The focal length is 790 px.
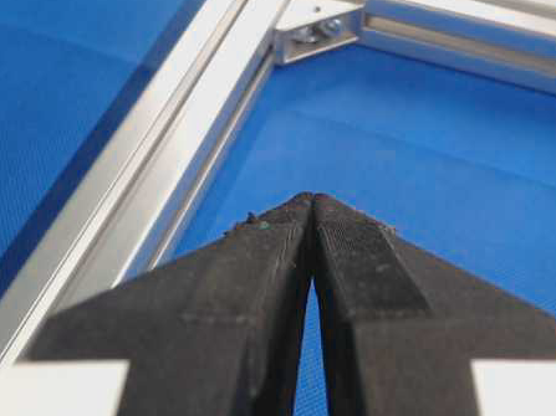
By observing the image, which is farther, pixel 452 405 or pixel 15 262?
pixel 15 262

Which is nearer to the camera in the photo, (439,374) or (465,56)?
(439,374)

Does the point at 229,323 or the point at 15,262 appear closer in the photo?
the point at 229,323

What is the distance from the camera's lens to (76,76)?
10.76 inches

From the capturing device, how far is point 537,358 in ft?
0.23

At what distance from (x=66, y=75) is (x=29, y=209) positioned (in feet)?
0.19

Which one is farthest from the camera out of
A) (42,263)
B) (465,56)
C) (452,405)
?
(465,56)

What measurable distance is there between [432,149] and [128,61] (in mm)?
110

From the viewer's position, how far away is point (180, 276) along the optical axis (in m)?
0.09

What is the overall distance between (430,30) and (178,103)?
95 mm

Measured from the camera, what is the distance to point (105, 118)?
0.856 ft

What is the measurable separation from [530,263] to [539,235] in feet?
0.04

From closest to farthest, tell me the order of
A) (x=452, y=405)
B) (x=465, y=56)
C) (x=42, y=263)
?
(x=452, y=405)
(x=42, y=263)
(x=465, y=56)

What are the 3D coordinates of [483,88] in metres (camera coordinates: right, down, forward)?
(0.072, -0.042, 0.274)

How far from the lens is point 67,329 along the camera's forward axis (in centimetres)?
7.4

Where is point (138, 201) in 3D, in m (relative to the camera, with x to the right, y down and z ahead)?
(-0.038, -0.002, 0.220)

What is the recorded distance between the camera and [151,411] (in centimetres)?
6.4

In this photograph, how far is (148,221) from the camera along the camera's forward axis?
213mm

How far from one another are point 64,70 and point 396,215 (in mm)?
126

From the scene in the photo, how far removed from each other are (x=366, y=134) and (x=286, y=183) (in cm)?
3.4

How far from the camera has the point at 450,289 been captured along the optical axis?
3.35 inches

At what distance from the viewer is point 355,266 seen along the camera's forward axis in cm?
9.7

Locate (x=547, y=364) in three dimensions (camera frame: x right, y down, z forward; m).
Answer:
(0.023, 0.014, 0.068)
